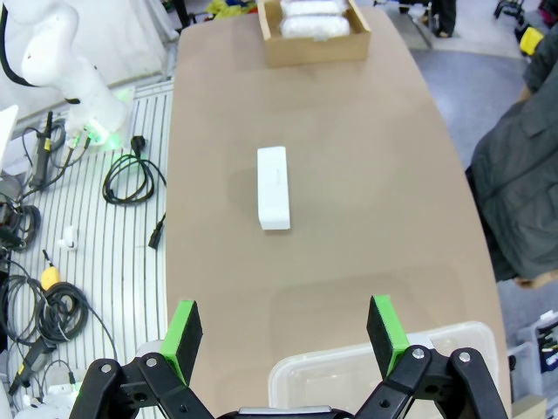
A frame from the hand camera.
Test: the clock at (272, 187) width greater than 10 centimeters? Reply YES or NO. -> NO
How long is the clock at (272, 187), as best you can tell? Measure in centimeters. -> 14.0 centimeters
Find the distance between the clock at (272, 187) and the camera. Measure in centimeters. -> 50.4 centimeters
